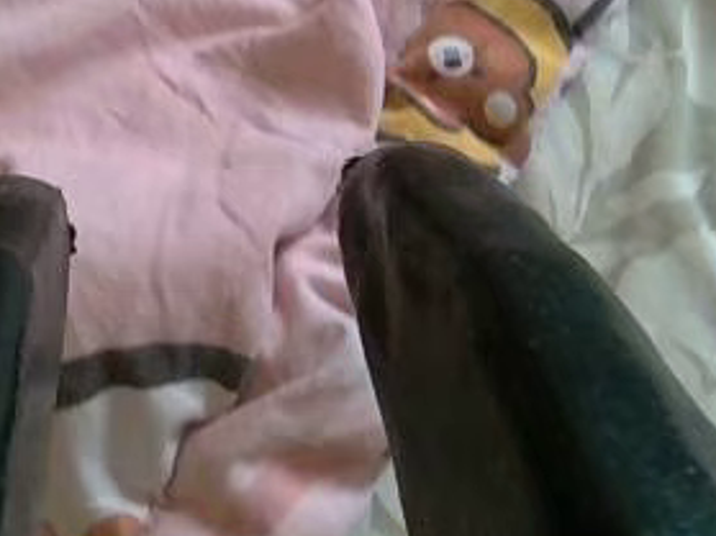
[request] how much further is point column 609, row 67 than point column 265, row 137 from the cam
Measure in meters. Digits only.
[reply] 0.057
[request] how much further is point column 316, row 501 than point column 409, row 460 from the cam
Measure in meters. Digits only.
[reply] 0.168
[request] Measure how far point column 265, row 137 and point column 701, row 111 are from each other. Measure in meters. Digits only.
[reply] 0.146
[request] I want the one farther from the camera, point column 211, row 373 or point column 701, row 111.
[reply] point column 701, row 111
